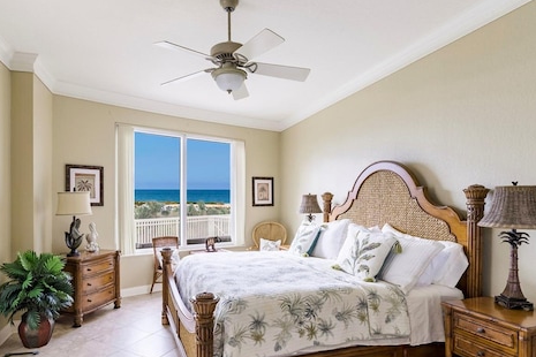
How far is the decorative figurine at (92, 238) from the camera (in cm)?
416.8
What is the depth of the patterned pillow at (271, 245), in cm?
449.0
